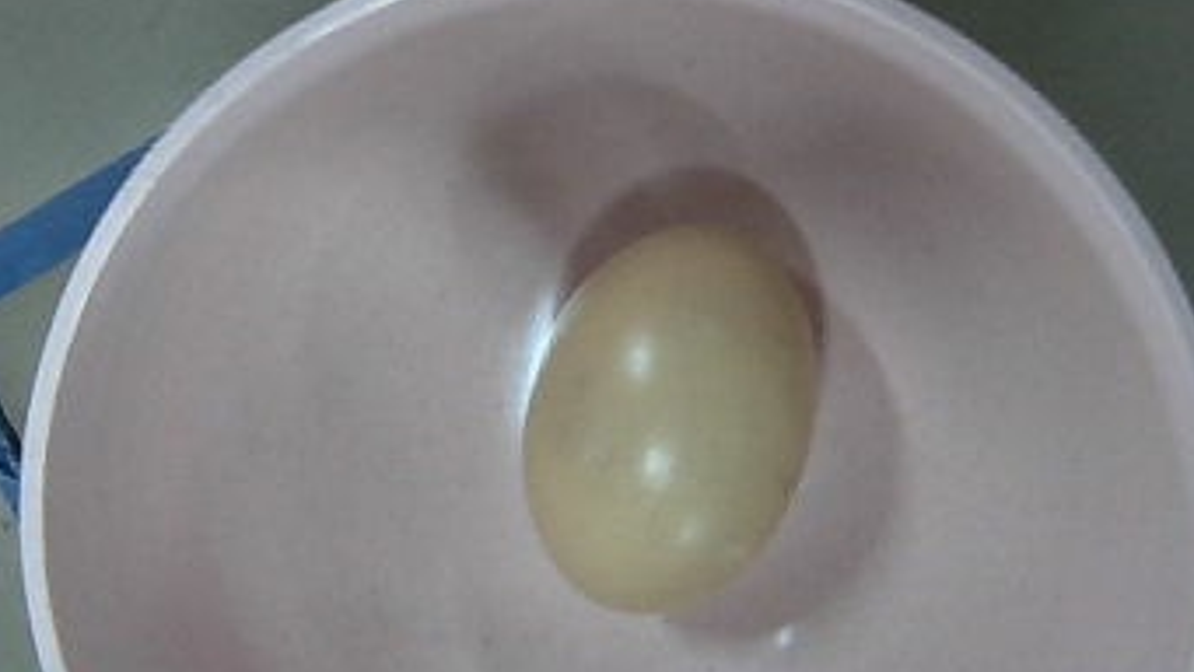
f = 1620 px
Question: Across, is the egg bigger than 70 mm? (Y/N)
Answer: N

